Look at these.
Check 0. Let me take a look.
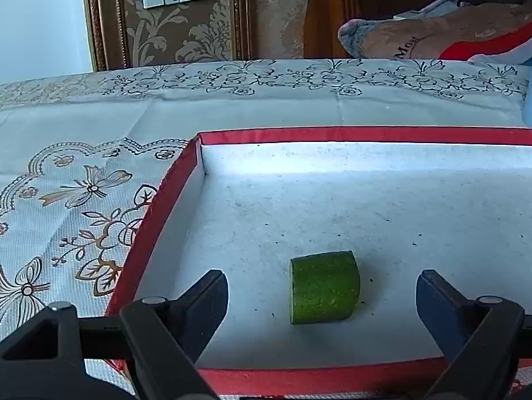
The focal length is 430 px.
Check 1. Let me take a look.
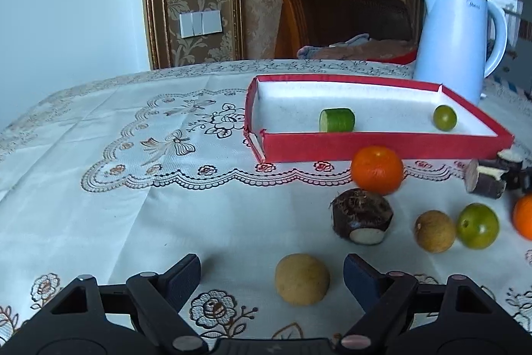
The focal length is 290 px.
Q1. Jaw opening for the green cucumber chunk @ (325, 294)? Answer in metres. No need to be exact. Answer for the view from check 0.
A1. Probably around 0.03 m.

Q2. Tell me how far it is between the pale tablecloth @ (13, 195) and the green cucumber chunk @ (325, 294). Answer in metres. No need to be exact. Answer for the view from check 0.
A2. Looks like 0.28 m.

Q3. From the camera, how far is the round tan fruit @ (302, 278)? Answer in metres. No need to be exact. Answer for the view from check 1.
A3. Roughly 0.14 m from the viewpoint.

